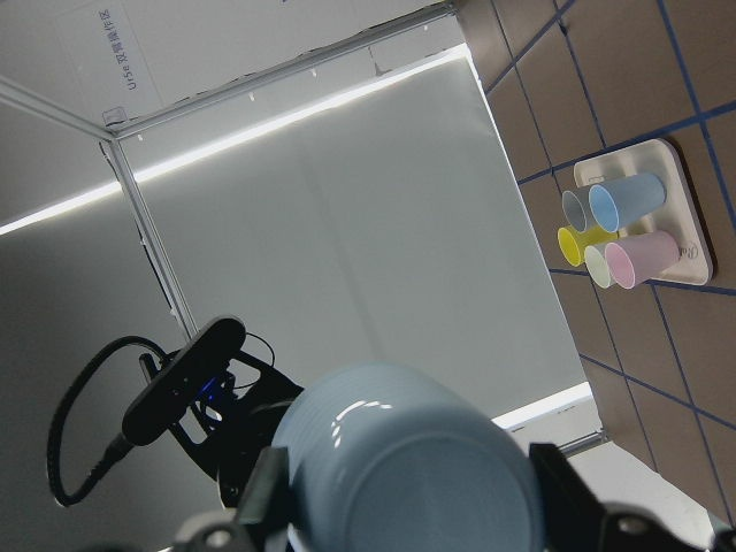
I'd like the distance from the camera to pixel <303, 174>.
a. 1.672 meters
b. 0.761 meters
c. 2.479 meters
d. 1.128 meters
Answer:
c.
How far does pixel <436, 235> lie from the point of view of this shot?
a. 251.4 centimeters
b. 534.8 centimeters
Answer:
a.
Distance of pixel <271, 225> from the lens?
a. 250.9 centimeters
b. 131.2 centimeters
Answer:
a.
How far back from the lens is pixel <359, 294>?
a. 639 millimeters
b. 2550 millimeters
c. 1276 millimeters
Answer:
b.
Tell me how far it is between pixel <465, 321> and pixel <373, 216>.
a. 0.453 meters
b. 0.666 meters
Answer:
b.
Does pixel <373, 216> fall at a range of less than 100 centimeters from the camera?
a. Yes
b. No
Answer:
b.
